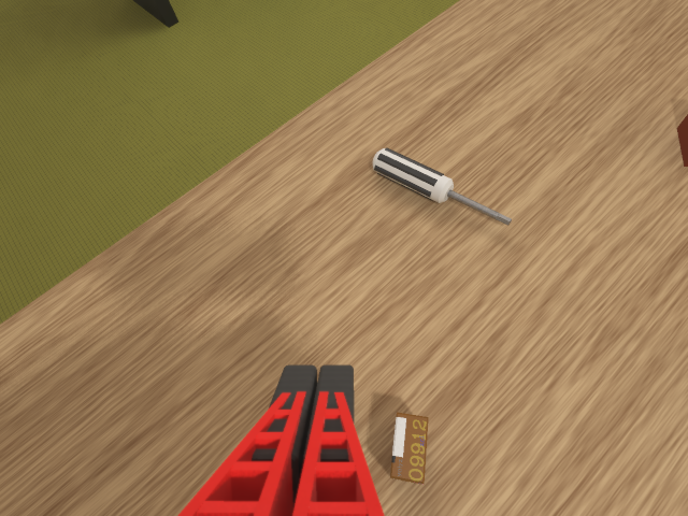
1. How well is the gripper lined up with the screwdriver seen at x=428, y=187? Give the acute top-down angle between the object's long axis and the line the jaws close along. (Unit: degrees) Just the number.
37
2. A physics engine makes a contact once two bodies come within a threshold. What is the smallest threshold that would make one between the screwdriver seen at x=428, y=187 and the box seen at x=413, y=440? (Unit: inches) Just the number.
6.1
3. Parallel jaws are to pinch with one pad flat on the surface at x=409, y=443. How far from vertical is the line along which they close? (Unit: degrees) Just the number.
0
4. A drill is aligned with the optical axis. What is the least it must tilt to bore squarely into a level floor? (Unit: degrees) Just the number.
30
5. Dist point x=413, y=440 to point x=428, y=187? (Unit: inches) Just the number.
7.3
